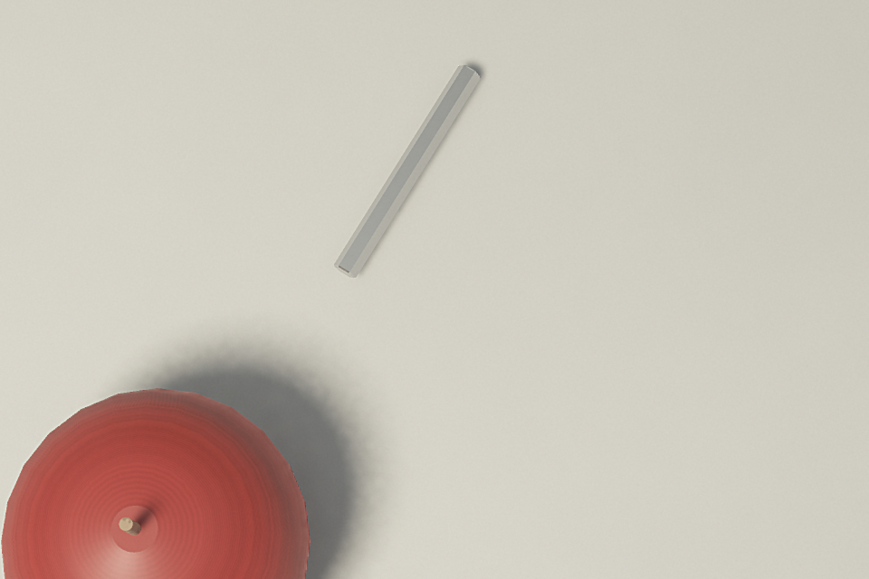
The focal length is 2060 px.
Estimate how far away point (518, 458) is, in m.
0.450
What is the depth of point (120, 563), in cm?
39.0
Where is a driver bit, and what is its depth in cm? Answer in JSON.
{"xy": [406, 171], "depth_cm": 45.8}
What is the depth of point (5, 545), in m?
0.406
